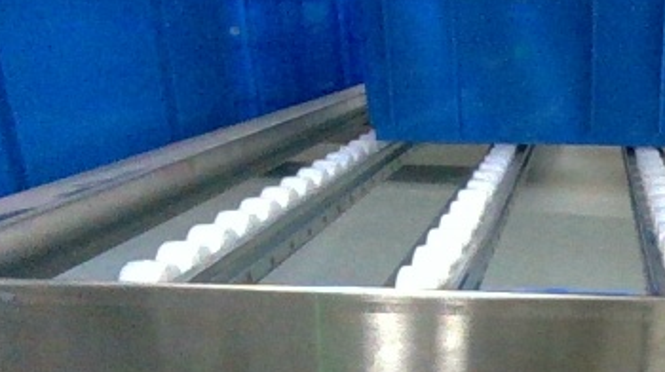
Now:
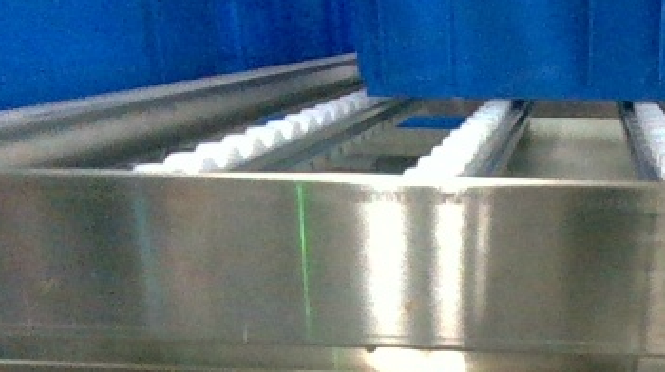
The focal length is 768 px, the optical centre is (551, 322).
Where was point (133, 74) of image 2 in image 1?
[152, 131]
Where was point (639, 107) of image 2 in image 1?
[640, 153]
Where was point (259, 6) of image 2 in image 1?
[270, 50]
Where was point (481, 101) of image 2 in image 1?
[487, 146]
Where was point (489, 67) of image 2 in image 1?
[494, 112]
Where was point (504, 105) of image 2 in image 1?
[508, 152]
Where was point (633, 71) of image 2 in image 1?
[635, 117]
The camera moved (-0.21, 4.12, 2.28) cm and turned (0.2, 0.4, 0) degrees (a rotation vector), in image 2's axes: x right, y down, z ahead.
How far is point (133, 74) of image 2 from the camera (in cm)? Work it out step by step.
Match in image 1: (152, 131)
Lens distortion: small
Without the rotation = (152, 131) rotated by (-0.2, -0.4, 0) degrees = (146, 133)
Disparity in y = 133 - 74 = 59 px
Pixels from centre = 133 - 322 = -189 px
Depth = (focal length * move down - pixels from centre * move ahead) / disparity = (768 * 4.12 - (-189) * 2.28) / 59 = (3164.16 - (-430.92)) / 59 = 3595.08 / 59 = 60.9 cm
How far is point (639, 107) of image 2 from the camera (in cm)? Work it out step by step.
Match in image 1: (640, 153)
Lens distortion: small
Without the rotation = (640, 153) rotated by (-0.2, -0.4, 0) degrees = (635, 156)
Disparity in y = 156 - 107 = 49 px
Pixels from centre = 156 - 322 = -166 px
Depth = (focal length * move down - pixels from centre * move ahead) / disparity = (768 * 4.12 - (-166) * 2.28) / 49 = (3164.16 - (-378.48)) / 49 = 3542.64 / 49 = 72.3 cm
